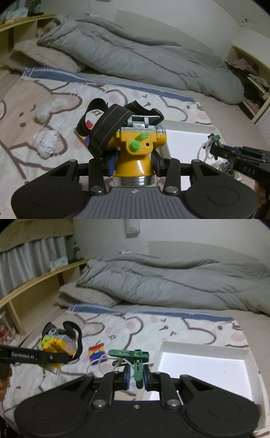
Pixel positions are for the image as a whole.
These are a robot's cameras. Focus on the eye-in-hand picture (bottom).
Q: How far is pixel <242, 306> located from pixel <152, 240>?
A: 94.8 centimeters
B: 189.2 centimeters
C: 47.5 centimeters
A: A
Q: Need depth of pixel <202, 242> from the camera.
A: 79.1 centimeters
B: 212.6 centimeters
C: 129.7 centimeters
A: A
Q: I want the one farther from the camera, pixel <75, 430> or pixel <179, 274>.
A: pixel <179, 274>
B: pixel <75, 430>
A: A
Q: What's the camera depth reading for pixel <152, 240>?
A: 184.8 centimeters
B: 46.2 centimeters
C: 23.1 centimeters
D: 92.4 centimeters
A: D
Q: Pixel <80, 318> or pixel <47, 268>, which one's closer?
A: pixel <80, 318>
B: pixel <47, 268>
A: A
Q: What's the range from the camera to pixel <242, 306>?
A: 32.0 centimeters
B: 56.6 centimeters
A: B
